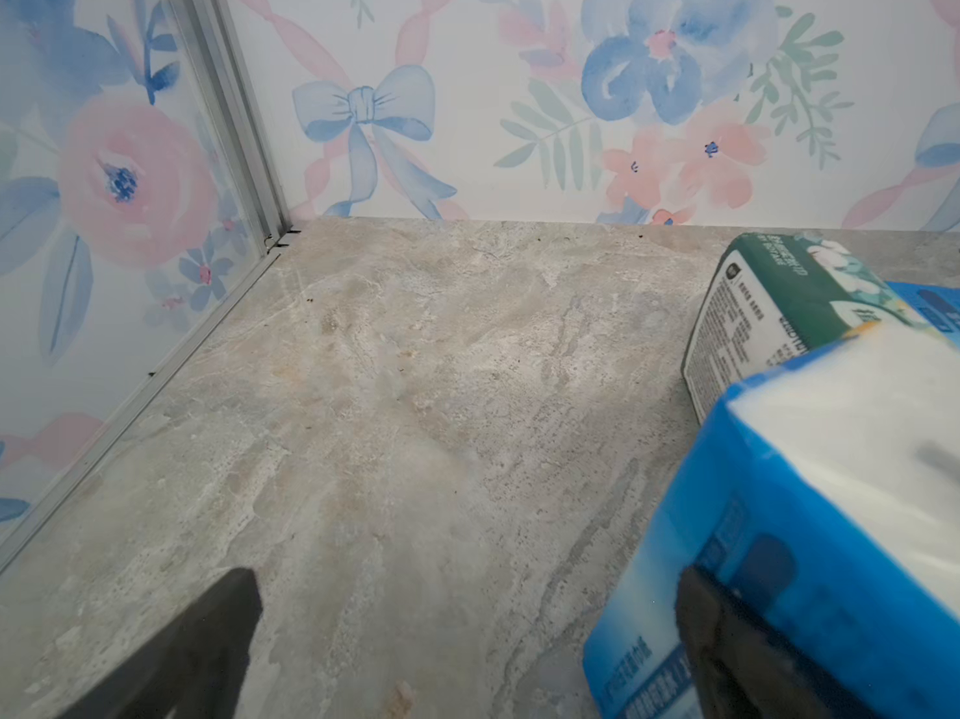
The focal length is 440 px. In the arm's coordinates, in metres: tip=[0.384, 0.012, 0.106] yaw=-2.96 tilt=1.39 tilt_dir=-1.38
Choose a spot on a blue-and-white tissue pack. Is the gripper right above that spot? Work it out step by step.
Blue-and-white tissue pack: at (883, 493)
Spot straight below the gripper: below the image
Gap right in the image ≈ 0.063 m
Gap up in the image ≈ -0.007 m (measured in the arm's xy plane; from this camera angle, the point appears above the landing spot)
Image right, in the arm's axes = (cos(yaw), sin(yaw)) = (cos(-2.96), sin(-2.96)) = (-0.984, -0.181)
Image up, in the arm's axes = (-sin(yaw), cos(yaw)) = (0.181, -0.984)
Move = gap right × image right + gap up × image up = 0.063 × (-0.984, -0.181) + (-0.007) × (0.181, -0.984) = (-0.063, -0.005) m
New position = tip + move = (0.384, 0.012) + (-0.063, -0.005) = (0.321, 0.007) m
Length of the move = √((-0.063)² + (-0.005)²) = 0.063 m
Lined up (within 0.02 m)? 0.063 ≥ 0.02, so no
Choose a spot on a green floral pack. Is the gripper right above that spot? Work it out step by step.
Green floral pack: at (792, 290)
Spot straight below the gripper: below the image
Gap right in the image ≈ 0.130 m
Gap up in the image ≈ 0.104 m
Image right, in the arm's axes = (cos(yaw), sin(yaw)) = (cos(-2.96), sin(-2.96)) = (-0.984, -0.181)
Image up, in the arm's axes = (-sin(yaw), cos(yaw)) = (0.181, -0.984)
Move = gap right × image right + gap up × image up = 0.130 × (-0.984, -0.181) + 0.104 × (0.181, -0.984) = (-0.109, -0.126) m
New position = tip + move = (0.384, 0.012) + (-0.109, -0.126) = (0.275, -0.114) m
Length of the move = √((-0.109)² + (-0.126)²) = 0.167 m
Lined up (within 0.02 m)? 0.167 ≥ 0.02, so no
